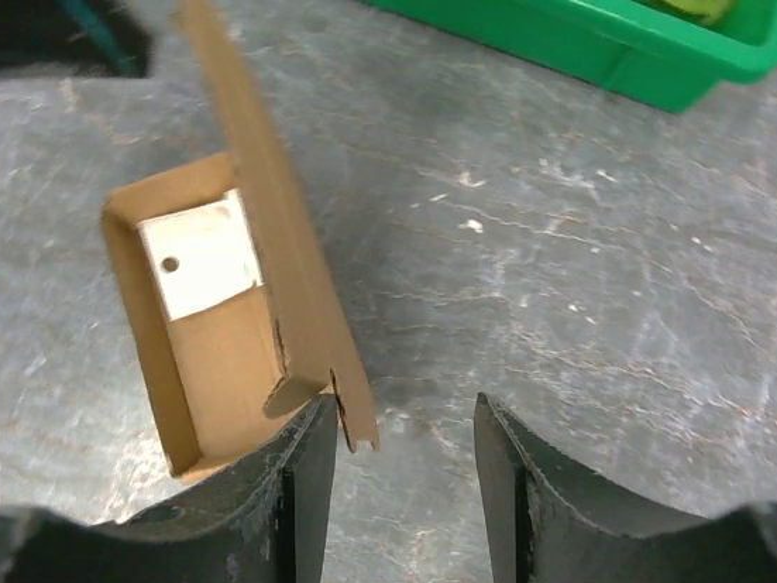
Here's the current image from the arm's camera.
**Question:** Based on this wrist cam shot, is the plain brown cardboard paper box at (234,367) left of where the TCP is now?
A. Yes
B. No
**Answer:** A. Yes

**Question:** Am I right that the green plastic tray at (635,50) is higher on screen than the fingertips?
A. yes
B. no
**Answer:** A. yes

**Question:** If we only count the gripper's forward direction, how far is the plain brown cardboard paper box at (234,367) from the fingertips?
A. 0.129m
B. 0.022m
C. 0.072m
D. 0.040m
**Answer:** C. 0.072m

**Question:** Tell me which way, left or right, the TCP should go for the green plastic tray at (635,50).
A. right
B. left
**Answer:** A. right

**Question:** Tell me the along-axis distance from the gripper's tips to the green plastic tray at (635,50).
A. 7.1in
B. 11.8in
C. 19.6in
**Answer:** A. 7.1in

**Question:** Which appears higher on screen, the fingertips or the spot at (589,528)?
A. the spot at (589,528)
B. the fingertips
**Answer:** B. the fingertips

